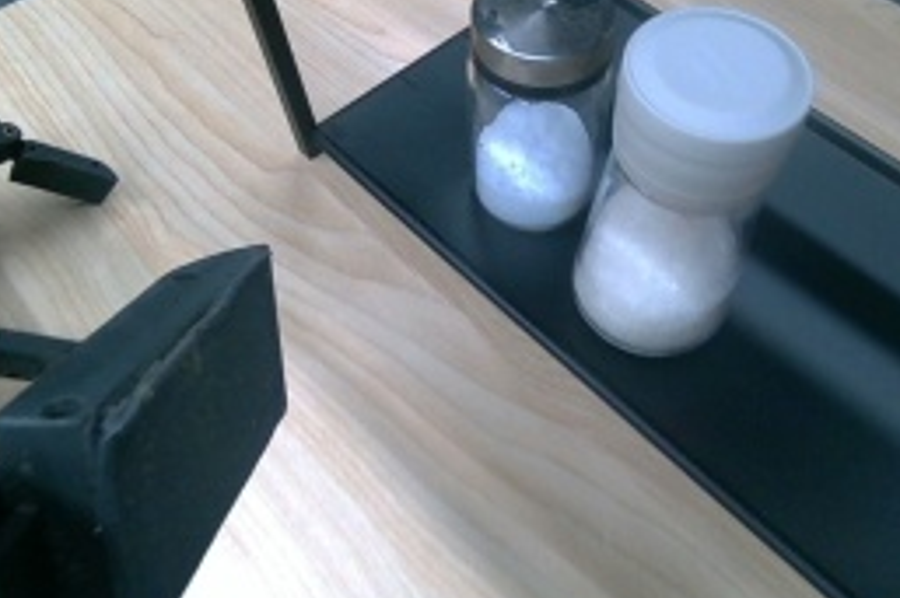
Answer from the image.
I'm about to grab the white jar lid at pixel (716, 92). How wide is it?
2.1 inches
Which is nearer in depth, the smaller jar at pixel (541, 8) or the white jar lid at pixel (716, 92)?
The white jar lid is closest.
